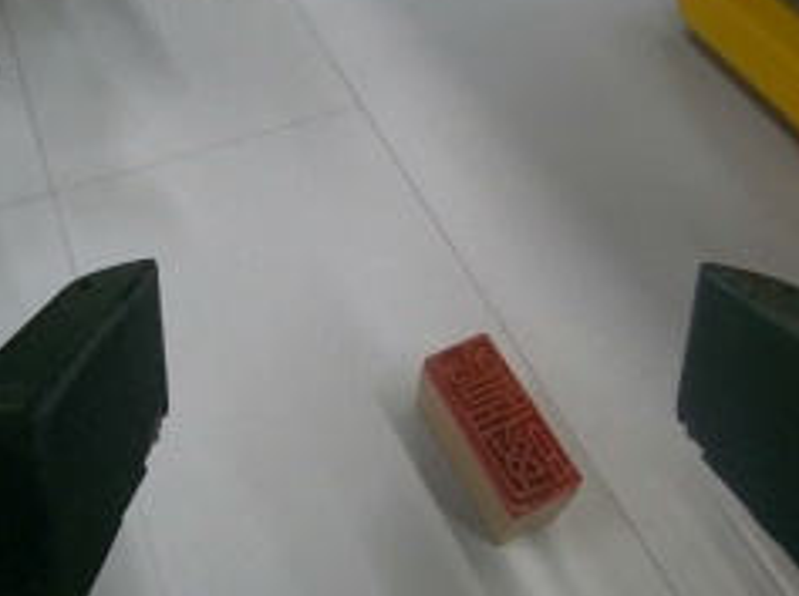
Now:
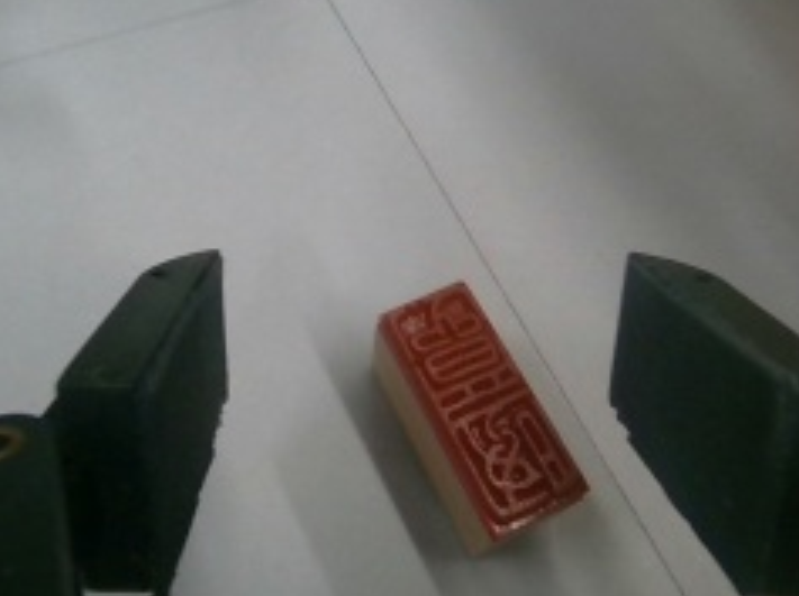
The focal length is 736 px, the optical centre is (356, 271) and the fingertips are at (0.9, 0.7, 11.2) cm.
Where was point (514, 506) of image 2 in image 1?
[527, 491]
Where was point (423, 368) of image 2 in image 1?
[458, 395]
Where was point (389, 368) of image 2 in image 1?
[431, 397]
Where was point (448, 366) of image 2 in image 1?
[476, 393]
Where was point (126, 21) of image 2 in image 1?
[214, 138]
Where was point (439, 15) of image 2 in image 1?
[457, 130]
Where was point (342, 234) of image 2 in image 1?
[388, 300]
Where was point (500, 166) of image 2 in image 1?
[510, 247]
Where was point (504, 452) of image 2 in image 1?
[519, 453]
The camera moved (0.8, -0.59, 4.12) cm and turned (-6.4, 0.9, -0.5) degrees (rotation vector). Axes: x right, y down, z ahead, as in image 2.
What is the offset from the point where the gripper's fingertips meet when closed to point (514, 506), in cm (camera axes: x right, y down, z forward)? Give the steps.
Same point in image 1: (527, 491)
Lens distortion: small
With the camera's turn undone = (527, 491) rotated by (6.4, -0.9, 0.5) degrees = (509, 405)
Parallax in y = 405 - 506 = -101 px
Pixels from centre = 405 - 271 = 134 px
Depth = (focal length * move down - pixels from centre * move ahead) / parallax = (736 * (-0.59) - 134 * 4.12) / (-101) = (-434.24 - 552.08) / (-101) = -986.32 / (-101) = 9.8 cm
Right of the camera = (x - centre x) * depth / focal length = (514 - 356) * 9.8 / 736 = 2.1 cm
Down from the camera = (y - centre y) * depth / focal length = (506 - 271) * 9.8 / 736 = 3.1 cm
From the fingertips = (right, down, depth) - fingertips = (2.1, 3.1, 9.8) - (0.9, 0.7, 11.2) = (1.2, 2.4, -1.4) cm
Is that point where the fingertips would close? no
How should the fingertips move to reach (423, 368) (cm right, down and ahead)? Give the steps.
Same point in image 1: (458, 395)
Lens distortion: small
With the camera's turn undone = (458, 395) rotated by (6.4, -0.9, 0.5) degrees = (444, 312)
Parallax in y = 312 - 368 = -56 px
Pixels from centre = 312 - 271 = 41 px
Depth = (focal length * move down - pixels from centre * move ahead) / parallax = (736 * (-0.59) - 41 * 4.12) / (-56) = (-434.24 - 168.92) / (-56) = -603.16 / (-56) = 10.8 cm
Right of the camera = (x - centre x) * depth / focal length = (423 - 356) * 10.8 / 736 = 1.0 cm
Down from the camera = (y - centre y) * depth / focal length = (368 - 271) * 10.8 / 736 = 1.4 cm
From the fingertips = (right, down, depth) - fingertips = (1.0, 1.4, 10.8) - (0.9, 0.7, 11.2) = (0.1, 0.7, -0.4) cm
Is that point where the fingertips would close? yes
